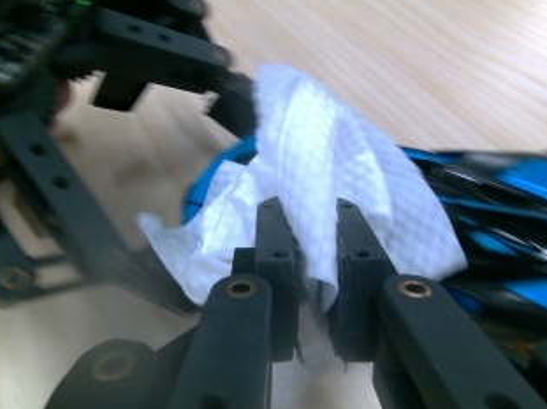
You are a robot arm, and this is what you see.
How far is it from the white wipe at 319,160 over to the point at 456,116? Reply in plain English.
Between the white wipe at 319,160 and the point at 456,116, the distance is 126 mm.
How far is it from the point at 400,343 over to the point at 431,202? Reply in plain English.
Between the point at 400,343 and the point at 431,202, the distance is 47 mm.
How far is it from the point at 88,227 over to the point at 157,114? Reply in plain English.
Between the point at 88,227 and the point at 157,114, the distance is 115 mm.
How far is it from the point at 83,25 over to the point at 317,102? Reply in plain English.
Between the point at 83,25 and the point at 317,102, the distance is 77 mm.
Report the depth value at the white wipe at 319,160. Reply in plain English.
The range from the camera to the white wipe at 319,160 is 84 mm.
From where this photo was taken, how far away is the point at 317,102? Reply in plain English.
The camera sees the point at 317,102 at a depth of 99 mm.
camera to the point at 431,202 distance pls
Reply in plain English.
The point at 431,202 appears at a camera distance of 94 mm.
